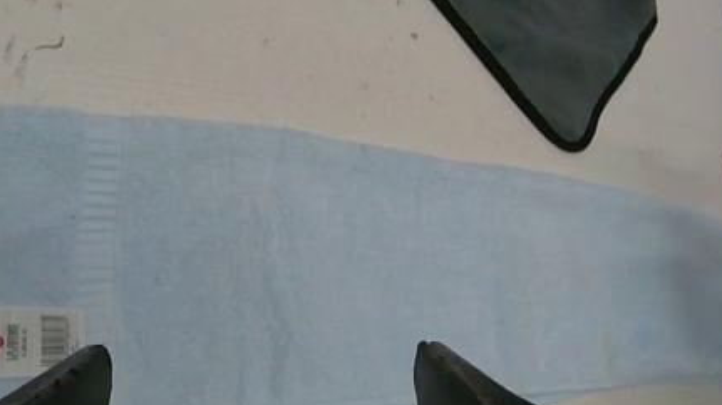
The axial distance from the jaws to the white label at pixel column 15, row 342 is 0.08 metres.
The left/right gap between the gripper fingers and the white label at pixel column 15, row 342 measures 0.11 metres left.
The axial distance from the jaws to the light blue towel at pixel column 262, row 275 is 0.14 metres.
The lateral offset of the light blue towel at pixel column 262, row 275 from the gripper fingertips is 0.01 metres left.
